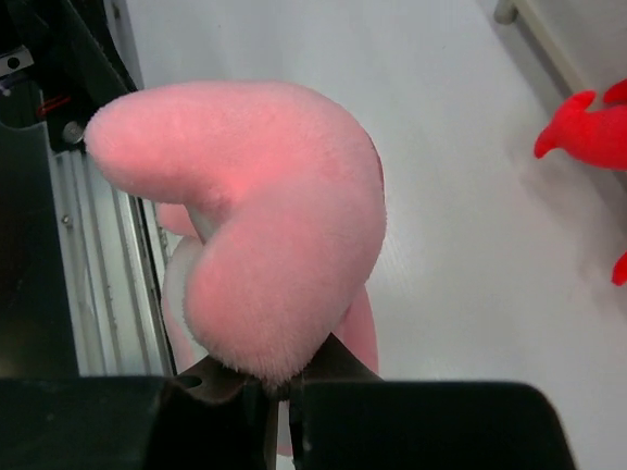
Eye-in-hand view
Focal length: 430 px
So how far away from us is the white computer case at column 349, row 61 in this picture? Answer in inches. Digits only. Not found
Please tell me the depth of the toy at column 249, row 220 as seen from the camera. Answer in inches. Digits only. 3.7
